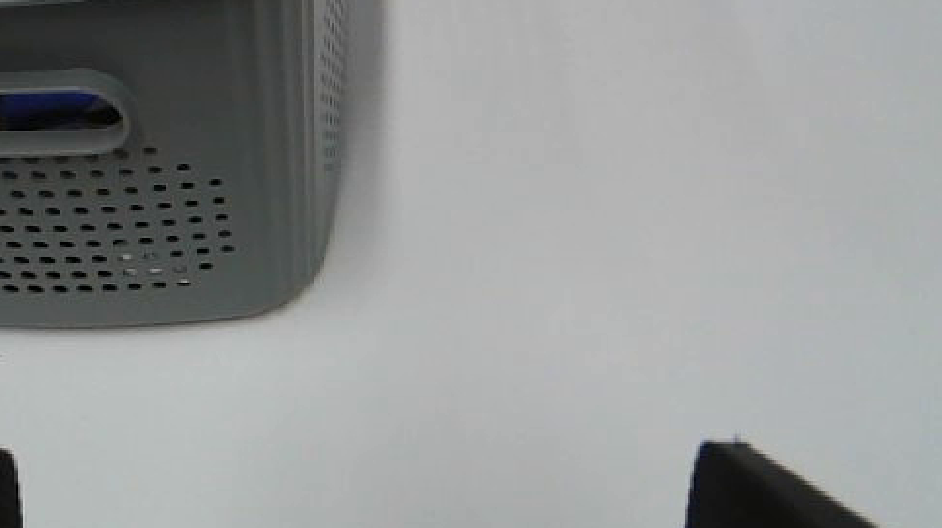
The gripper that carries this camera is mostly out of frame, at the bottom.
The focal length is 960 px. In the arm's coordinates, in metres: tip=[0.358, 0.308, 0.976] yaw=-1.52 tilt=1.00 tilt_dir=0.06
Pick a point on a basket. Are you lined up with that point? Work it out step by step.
Basket: pixel (47, 226)
Where the gripper would land if lowered straight down: below the picture
Offset right in the picture ≈ -0.115 m
Offset up in the picture ≈ 0.184 m
Picture right, in the arm's axes = (cos(yaw), sin(yaw)) = (cos(-1.52), sin(-1.52)) = (0.051, -0.999)
Picture up, in the arm's axes = (-sin(yaw), cos(yaw)) = (0.999, 0.051)
Move = offset right * picture right + offset up * picture up = -0.115 * (0.051, -0.999) + 0.184 * (0.999, 0.051) = (0.178, 0.124) m
Target = tip + move = (0.358, 0.308) + (0.178, 0.124) = (0.536, 0.432) m
Distance to move = sqrt(0.178^2 + 0.124^2) = 0.217 m
Lined up (within 0.02 m)? 0.217 >= 0.02, so no
